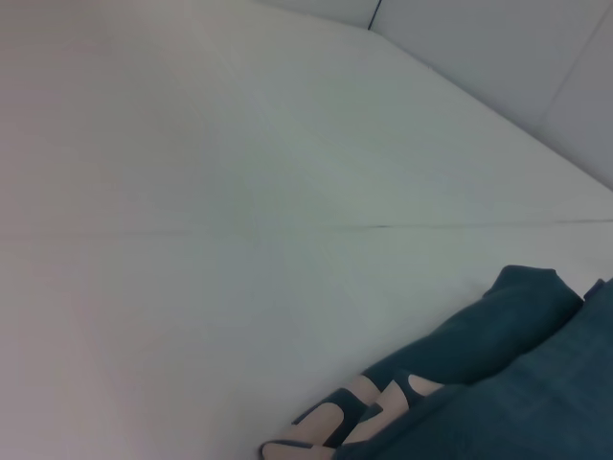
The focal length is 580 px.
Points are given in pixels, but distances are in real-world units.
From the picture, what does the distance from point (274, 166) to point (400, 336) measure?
0.184 meters

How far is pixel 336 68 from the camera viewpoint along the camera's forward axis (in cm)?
76.6

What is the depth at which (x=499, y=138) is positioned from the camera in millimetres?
773

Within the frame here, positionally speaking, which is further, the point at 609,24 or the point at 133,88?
the point at 609,24

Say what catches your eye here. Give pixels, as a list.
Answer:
- shirt (517, 382)

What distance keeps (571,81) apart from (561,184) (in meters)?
0.190

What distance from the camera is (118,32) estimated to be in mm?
580

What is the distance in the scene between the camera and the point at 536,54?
0.840 metres

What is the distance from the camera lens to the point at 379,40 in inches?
40.16

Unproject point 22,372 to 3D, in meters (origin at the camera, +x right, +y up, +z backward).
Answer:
(-0.105, -0.052, -0.223)

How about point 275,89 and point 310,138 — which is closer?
point 310,138

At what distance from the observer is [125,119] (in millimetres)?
430

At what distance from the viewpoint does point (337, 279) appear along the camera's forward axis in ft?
1.157

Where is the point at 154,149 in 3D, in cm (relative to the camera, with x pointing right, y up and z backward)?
(-10.1, 5.9, -40.7)

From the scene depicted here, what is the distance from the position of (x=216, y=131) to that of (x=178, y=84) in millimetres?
84

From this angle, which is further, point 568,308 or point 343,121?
point 343,121

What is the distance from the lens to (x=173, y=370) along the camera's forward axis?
0.819 ft

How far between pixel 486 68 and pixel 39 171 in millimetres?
749
